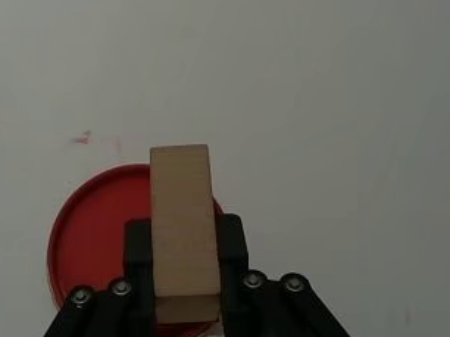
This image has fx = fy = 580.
[request] Do you know how wide the stamp is? A rough figure will do. Write numbers in words.
[reply] eighteen millimetres
[request] How long is the stamp from one end to the other? A rough figure will do. Write numbers in words.
[reply] forty-nine millimetres
